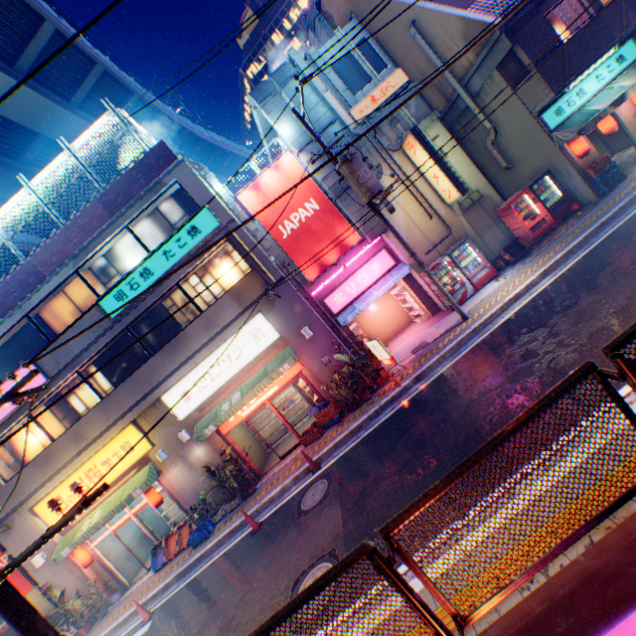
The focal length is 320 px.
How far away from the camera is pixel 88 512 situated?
13523 mm

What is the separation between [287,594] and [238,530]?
519 centimetres

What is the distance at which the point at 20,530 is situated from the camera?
523 inches

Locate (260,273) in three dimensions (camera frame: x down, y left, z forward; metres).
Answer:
(-1.65, 2.13, 11.84)

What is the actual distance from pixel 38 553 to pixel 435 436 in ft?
56.2

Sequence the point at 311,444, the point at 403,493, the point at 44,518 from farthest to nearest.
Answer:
the point at 44,518 → the point at 311,444 → the point at 403,493

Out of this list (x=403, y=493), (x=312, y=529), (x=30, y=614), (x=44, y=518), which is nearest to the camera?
(x=30, y=614)

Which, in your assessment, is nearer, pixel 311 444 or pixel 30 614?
pixel 30 614

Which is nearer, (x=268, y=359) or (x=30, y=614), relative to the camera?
(x=30, y=614)

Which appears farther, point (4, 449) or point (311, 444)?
point (4, 449)

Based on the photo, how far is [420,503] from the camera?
2.78 meters

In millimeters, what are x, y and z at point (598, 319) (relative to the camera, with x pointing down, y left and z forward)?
(33, -6259, 7090)

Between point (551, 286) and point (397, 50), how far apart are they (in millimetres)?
13933

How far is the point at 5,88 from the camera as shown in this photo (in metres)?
16.5

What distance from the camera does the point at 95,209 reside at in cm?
1248

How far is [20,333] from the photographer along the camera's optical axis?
13.5 meters

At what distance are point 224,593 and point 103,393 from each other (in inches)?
366

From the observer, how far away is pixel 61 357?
12.9 m

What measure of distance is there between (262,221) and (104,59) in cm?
1964

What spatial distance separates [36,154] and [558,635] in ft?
104

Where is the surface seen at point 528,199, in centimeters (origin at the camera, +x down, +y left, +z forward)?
(-499, -882, 1335)

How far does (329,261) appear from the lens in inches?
559

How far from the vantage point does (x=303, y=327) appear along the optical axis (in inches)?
503
